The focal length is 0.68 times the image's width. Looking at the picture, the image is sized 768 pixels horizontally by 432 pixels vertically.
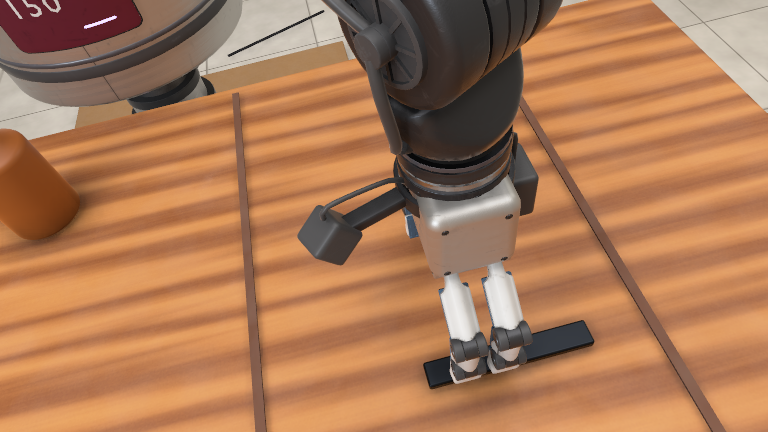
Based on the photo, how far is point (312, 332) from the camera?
1.438 feet

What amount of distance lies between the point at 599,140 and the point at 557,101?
69 mm

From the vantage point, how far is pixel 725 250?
1.425ft

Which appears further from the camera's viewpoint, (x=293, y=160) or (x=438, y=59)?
(x=293, y=160)

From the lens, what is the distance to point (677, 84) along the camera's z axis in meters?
0.556

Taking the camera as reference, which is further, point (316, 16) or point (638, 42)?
point (316, 16)

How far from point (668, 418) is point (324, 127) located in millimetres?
420

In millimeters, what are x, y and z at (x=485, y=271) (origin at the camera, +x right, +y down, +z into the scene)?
(87, 48, 452)

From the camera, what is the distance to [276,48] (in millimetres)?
2110

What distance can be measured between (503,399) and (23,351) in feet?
1.358

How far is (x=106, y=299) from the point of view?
48.5 centimetres

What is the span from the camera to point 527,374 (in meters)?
0.395

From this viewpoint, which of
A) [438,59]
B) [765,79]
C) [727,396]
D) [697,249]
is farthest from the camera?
[765,79]

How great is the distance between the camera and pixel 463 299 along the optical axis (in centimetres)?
32.1

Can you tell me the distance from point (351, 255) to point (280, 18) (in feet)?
6.588

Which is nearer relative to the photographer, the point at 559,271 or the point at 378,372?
the point at 378,372

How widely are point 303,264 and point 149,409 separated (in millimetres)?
169

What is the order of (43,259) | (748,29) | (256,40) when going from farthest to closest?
(256,40) > (748,29) > (43,259)

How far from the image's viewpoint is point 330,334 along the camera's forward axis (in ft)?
1.428

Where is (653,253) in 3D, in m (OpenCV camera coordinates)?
(0.227, 0.032, 0.441)

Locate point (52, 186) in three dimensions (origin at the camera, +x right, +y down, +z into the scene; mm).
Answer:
(-328, -29, 519)

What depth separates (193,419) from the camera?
0.407 metres

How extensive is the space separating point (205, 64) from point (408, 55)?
211.2 cm
